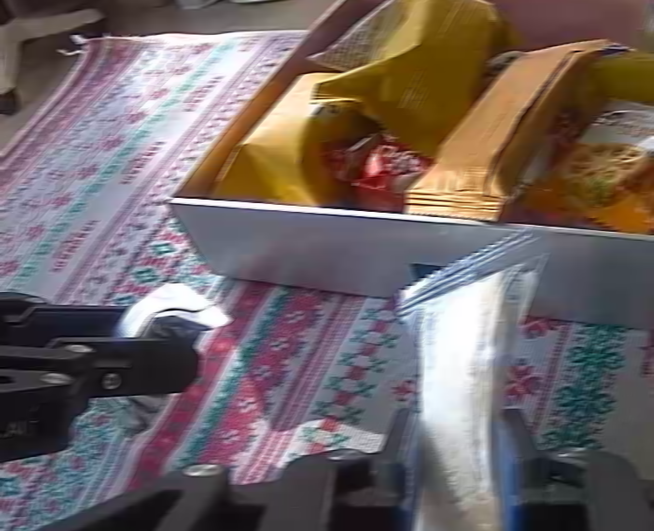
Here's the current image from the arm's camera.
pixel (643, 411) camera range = 18.5cm.
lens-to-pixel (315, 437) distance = 22.0cm.
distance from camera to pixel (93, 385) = 15.6cm.
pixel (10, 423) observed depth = 13.1cm.
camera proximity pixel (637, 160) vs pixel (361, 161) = Pixel (637, 160).
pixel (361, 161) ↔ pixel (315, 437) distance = 11.6cm.
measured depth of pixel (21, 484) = 25.3cm.
